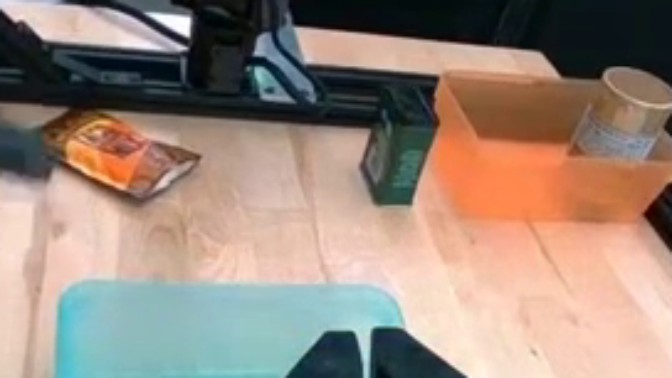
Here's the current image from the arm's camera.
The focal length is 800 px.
> What's the range from the camera to the spot at pixel (x=492, y=344) in centimetres? Answer in JSON.
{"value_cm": 53.8}
> Could you work out the distance between the spot at pixel (x=396, y=339) and the spot at pixel (x=492, y=344) in centimetres? Answer in JSON.
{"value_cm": 45.5}
> Tell me the distance between the camera and the spot at pixel (x=483, y=134). Give it in centimetres. Answer in JSON.
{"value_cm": 74.6}
